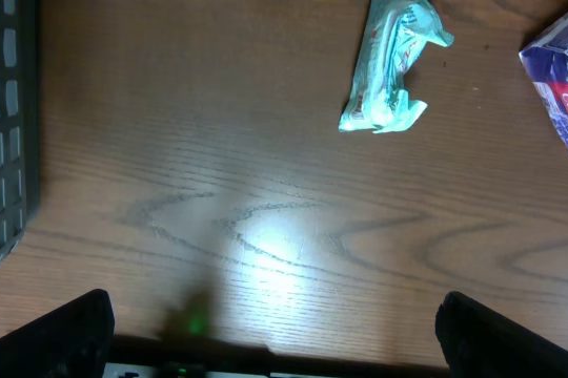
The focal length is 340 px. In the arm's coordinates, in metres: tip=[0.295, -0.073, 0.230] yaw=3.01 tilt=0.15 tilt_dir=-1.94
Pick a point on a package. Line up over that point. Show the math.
Package: pixel (563, 58)
Where the gripper would land: (264, 147)
Offset right in the image ≈ 0.228 m
Offset up in the image ≈ 0.080 m
Image right, in the arm's axes = (cos(yaw), sin(yaw)) = (cos(3.01), sin(3.01)) = (-0.991, 0.131)
Image up, in the arm's axes = (-sin(yaw), cos(yaw)) = (-0.131, -0.991)
Move = offset right · image right + offset up · image up = 0.228 · (-0.991, 0.131) + 0.080 · (-0.131, -0.991) = (-0.236, -0.049) m
Target = tip + move = (0.295, -0.073) + (-0.236, -0.049) = (0.059, -0.122) m
Length of the move = √((-0.236)² + (-0.049)²) = 0.241 m
Lined up before moving (within 0.02 m)? 0.241 ≥ 0.02, so no
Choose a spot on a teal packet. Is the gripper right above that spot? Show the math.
Teal packet: pixel (404, 26)
Where the gripper would land: (264, 147)
Offset right in the image ≈ 0.102 m
Offset up in the image ≈ 0.100 m
Image right, in the arm's axes = (cos(yaw), sin(yaw)) = (cos(3.01), sin(3.01)) = (-0.991, 0.131)
Image up, in the arm's axes = (-sin(yaw), cos(yaw)) = (-0.131, -0.991)
Move = offset right · image right + offset up · image up = 0.102 · (-0.991, 0.131) + 0.100 · (-0.131, -0.991) = (-0.114, -0.086) m
Target = tip + move = (0.295, -0.073) + (-0.114, -0.086) = (0.181, -0.159) m
Length of the move = √((-0.114)² + (-0.086)²) = 0.143 m
Lined up (within 0.02 m)? 0.143 ≥ 0.02, so no
